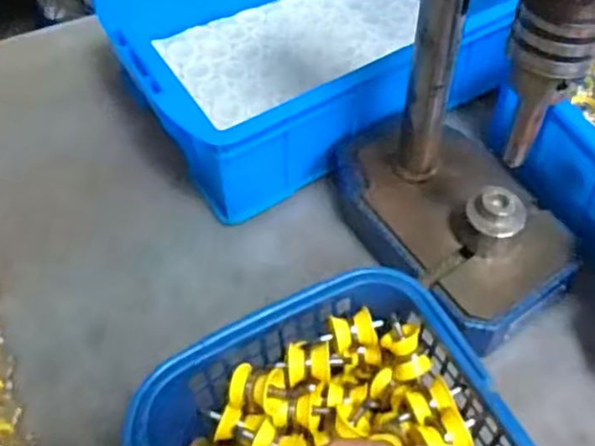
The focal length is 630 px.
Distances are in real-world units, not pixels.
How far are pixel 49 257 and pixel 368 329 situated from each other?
0.957ft

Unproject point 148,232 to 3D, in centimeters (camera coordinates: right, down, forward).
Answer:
(-11.9, 0.4, 54.6)

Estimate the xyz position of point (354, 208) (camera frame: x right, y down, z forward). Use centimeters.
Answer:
(4.8, -1.4, 51.2)

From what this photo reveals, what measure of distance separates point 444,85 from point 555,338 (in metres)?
0.210

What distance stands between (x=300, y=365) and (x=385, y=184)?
7.18 inches

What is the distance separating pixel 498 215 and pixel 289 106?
173 millimetres

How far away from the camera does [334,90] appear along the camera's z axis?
0.486m

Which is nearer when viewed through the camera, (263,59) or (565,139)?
(565,139)

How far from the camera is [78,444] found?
1.492 feet

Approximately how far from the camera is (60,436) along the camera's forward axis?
0.458 metres

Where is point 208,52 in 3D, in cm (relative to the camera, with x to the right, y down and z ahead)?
(-8.5, -16.9, 61.4)

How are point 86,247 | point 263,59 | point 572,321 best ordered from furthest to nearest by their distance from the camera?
point 263,59 → point 86,247 → point 572,321

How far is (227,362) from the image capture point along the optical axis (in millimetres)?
381

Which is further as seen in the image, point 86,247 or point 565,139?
point 86,247

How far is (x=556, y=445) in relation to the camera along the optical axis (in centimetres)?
43.9

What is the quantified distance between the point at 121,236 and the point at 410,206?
0.780 feet

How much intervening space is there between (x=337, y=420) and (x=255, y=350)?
0.061m

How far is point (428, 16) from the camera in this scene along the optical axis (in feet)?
1.260

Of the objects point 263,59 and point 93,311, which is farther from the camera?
point 263,59

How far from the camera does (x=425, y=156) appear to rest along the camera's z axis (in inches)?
19.21

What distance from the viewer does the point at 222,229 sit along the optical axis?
1.802 feet

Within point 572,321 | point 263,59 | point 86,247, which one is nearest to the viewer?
point 572,321

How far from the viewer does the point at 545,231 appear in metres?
0.467
